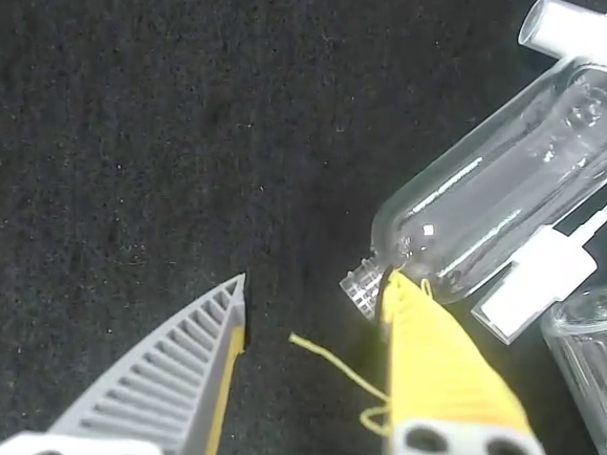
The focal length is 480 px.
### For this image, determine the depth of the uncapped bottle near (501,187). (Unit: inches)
6.1 in

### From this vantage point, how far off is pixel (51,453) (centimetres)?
7.1 cm

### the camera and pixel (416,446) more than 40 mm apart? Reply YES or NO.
YES

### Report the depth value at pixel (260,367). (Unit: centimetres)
17.8 cm

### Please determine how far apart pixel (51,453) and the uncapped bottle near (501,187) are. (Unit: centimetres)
13.9 cm

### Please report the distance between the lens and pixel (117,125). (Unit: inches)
7.0 in

